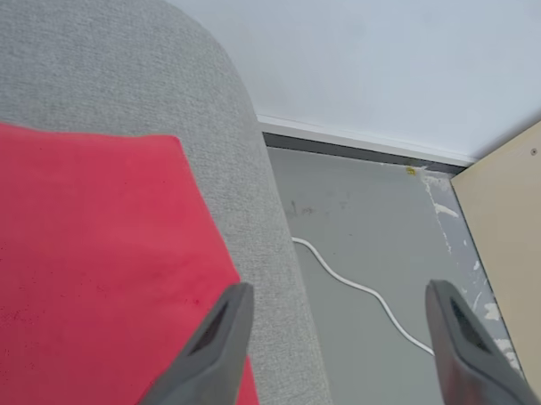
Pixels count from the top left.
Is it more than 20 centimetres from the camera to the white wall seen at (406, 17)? Yes.
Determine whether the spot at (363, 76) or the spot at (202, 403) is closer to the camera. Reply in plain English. Comparing the spot at (363, 76) with the spot at (202, 403), the nearer to the camera is the spot at (202, 403).
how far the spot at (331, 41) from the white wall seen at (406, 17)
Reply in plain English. Taking depth into account, the spot at (331, 41) and the white wall seen at (406, 17) are 10.2 centimetres apart.
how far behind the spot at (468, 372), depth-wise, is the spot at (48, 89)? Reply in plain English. The spot at (48, 89) sits deeper in the scene than the spot at (468, 372), by 19.7 centimetres.
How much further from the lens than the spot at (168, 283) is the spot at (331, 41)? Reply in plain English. In this image, the spot at (331, 41) is behind the spot at (168, 283) by roughly 40.6 centimetres.
